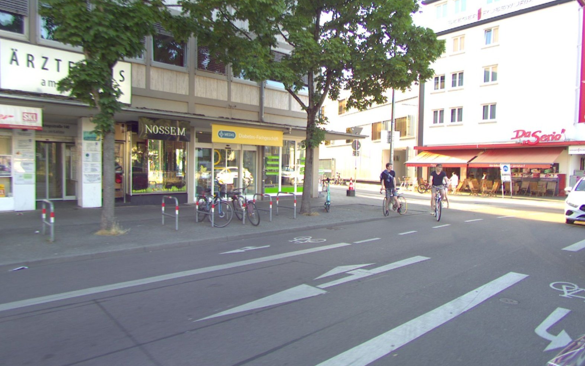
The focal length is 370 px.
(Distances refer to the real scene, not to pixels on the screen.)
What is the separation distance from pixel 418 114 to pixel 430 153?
4011mm

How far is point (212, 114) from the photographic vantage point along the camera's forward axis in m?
15.1

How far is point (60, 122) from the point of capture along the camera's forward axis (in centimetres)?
1299

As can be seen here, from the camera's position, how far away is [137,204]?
13.1 m

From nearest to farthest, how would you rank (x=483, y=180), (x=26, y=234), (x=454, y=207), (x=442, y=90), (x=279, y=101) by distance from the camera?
(x=26, y=234)
(x=454, y=207)
(x=279, y=101)
(x=483, y=180)
(x=442, y=90)

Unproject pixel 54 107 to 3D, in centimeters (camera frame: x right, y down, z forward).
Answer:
(-685, -208, 1008)

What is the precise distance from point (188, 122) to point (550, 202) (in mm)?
17734

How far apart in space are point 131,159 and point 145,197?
174 cm

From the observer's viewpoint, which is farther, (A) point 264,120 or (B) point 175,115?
(A) point 264,120

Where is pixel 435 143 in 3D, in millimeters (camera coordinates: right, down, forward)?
(12165, -3278, 32903)

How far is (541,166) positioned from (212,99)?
24031mm

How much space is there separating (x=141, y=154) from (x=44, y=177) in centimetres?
557

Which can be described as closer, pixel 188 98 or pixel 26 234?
pixel 26 234

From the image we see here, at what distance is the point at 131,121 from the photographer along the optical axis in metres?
12.7

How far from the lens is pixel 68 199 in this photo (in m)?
13.2

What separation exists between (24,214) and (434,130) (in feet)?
101

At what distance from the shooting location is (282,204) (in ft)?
49.5

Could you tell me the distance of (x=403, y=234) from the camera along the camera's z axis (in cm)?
953

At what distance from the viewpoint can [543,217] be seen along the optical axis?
13.1 m

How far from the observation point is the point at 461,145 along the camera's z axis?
100 feet

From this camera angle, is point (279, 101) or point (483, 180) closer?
point (279, 101)

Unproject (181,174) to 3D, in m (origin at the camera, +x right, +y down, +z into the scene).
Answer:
(-5.19, -0.37, 16.83)

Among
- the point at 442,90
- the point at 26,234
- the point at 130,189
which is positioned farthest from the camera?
the point at 442,90
